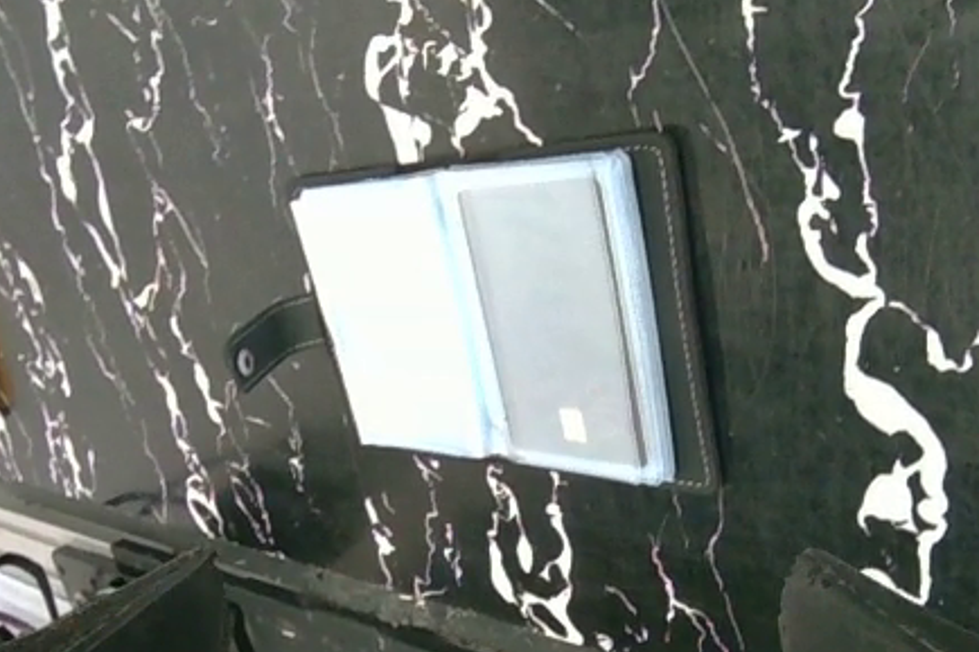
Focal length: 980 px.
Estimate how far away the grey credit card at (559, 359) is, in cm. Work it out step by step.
Actual size ≈ 8.4 cm
Endpoints: (528, 185), (577, 459)
Apparent size = √((577 − 528)² + (459 − 185)²) = 278 px
Distance from the camera = focal length × actual size / apparent size = 980 × 8.4 / 278 = 29.6 cm
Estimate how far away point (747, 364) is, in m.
0.268
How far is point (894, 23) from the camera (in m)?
0.211
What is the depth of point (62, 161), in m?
0.441
